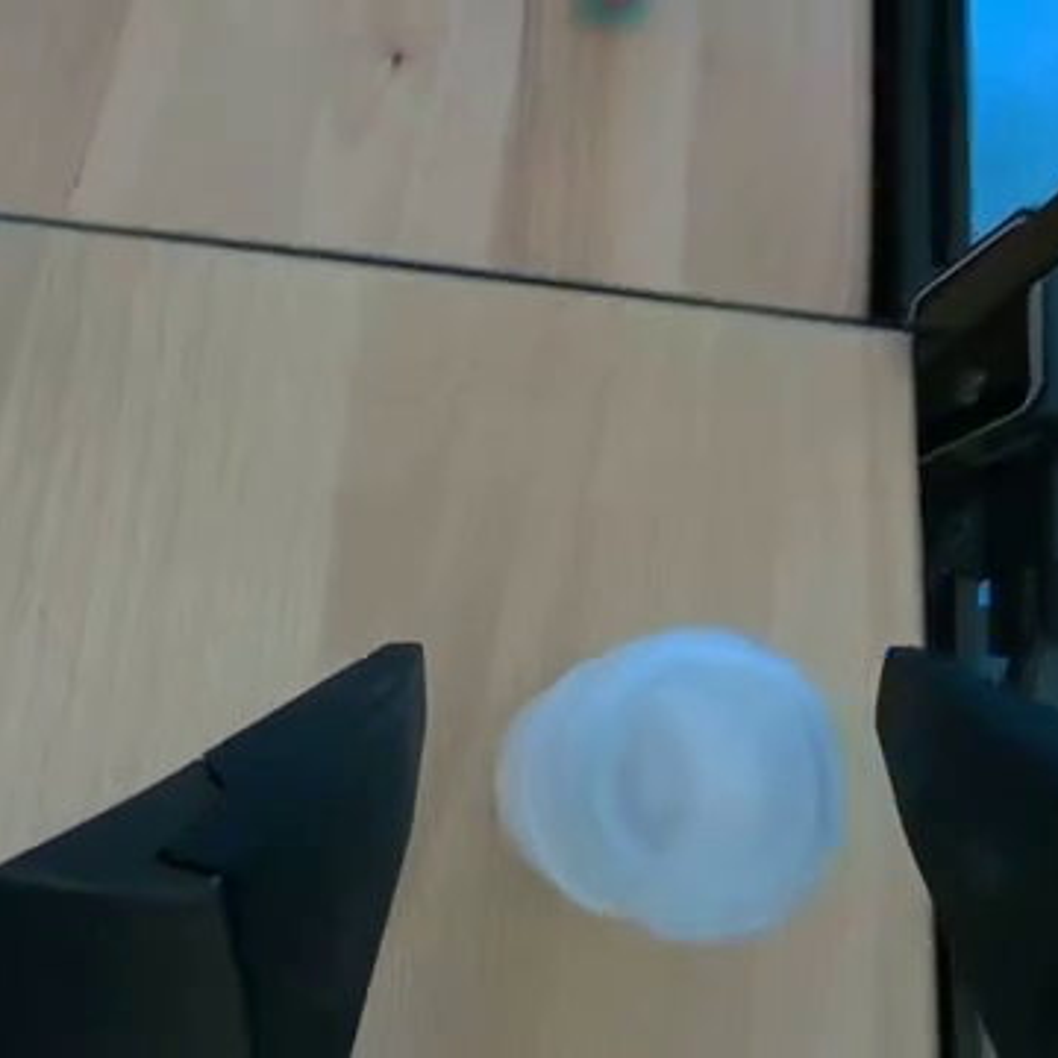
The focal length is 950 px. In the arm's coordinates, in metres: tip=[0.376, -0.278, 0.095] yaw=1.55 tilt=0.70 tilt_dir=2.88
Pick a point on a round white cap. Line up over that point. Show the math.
Round white cap: pixel (677, 780)
Where the gripper would land: (652, 703)
Gap right in the image ~ -0.001 m
Gap up in the image ~ -0.009 m
Image right, in the arm's axes = (cos(yaw), sin(yaw)) = (cos(1.55), sin(1.55)) = (0.021, 1.000)
Image up, in the arm's axes = (-sin(yaw), cos(yaw)) = (-1.000, 0.021)
Move = gap right * image right + gap up * image up = -0.001 * (0.021, 1.000) + (-0.009) * (-1.000, 0.021) = (0.009, -0.001) m
Goal = tip + move = (0.376, -0.278) + (0.009, -0.001) = (0.385, -0.279) m
Length of the move = sqrt(0.009**2 + (-0.001)**2) = 0.009 m
Already lined up (within 0.02 m)? 0.009 < 0.02, so yes
